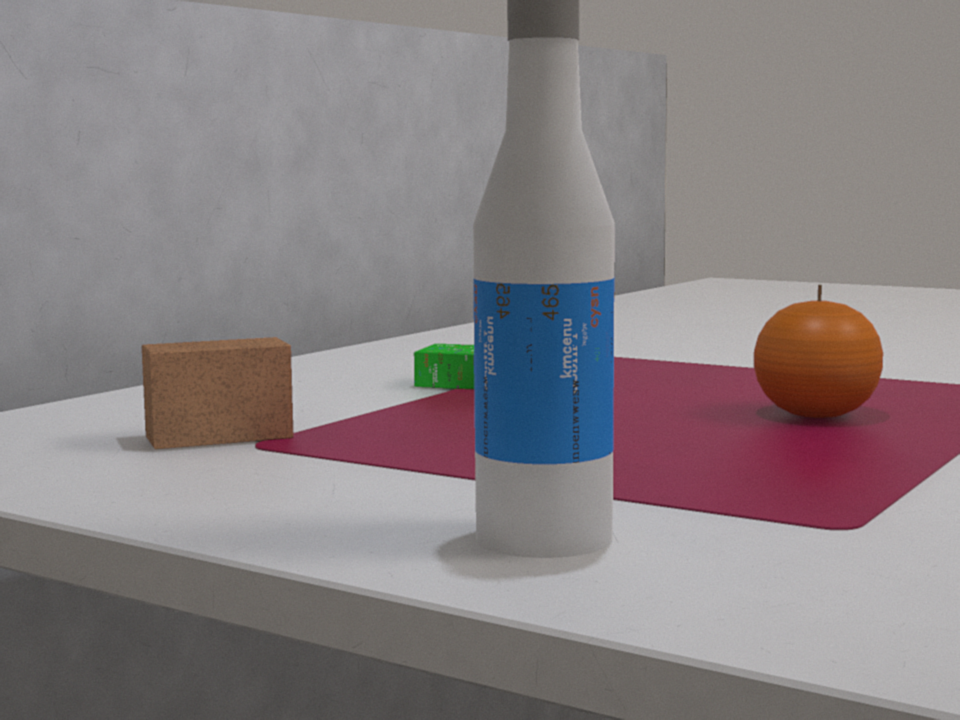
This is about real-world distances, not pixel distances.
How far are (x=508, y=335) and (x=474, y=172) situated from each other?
936 mm

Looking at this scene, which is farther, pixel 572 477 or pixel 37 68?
pixel 37 68

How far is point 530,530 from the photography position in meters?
0.584

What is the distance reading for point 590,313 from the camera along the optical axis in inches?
22.67

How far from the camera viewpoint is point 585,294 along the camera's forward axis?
57.3 centimetres

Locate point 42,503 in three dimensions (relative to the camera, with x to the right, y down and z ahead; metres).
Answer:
(-0.214, 0.070, 0.683)

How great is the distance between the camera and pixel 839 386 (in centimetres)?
83.8

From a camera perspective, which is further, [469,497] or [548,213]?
[469,497]

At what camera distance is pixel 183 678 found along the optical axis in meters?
1.188

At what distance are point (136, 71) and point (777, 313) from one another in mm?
543

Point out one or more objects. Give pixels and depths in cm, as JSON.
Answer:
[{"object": "bottle", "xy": [543, 309], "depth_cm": 56.9}]

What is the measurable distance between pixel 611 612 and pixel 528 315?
0.127m

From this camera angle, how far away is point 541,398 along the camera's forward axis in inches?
22.64

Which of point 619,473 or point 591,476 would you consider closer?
point 591,476

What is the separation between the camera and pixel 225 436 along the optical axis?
0.811 meters

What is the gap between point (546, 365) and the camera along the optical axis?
1.879ft

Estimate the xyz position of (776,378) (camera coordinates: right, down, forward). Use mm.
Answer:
(181, 11, 852)

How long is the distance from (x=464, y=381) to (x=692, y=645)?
0.520m
